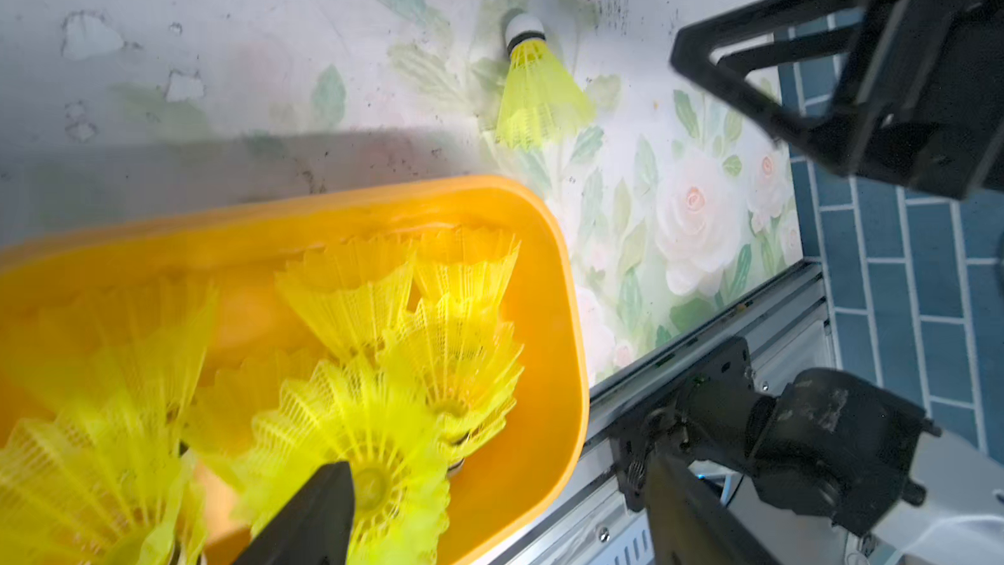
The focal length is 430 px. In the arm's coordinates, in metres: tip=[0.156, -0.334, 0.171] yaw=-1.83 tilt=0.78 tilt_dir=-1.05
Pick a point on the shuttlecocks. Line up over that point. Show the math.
Shuttlecocks: pixel (358, 412)
Where the gripper would land: (359, 364)
Error right in the picture ≈ -0.002 m
Error up in the picture ≈ -0.015 m
Picture right, in the arm's axes = (cos(yaw), sin(yaw)) = (cos(-1.83), sin(-1.83)) = (-0.256, -0.967)
Picture up, in the arm's axes = (-sin(yaw), cos(yaw)) = (0.967, -0.256)
Move = error right * picture right + error up * picture up = -0.002 * (-0.256, -0.967) + (-0.015) * (0.967, -0.256) = (-0.014, 0.006) m
Target = tip + move = (0.156, -0.334) + (-0.014, 0.006) = (0.142, -0.328) m
Distance to move = sqrt((-0.014)^2 + 0.006^2) = 0.015 m
Lined up before moving (within 0.02 m)? 0.015 < 0.02, so yes
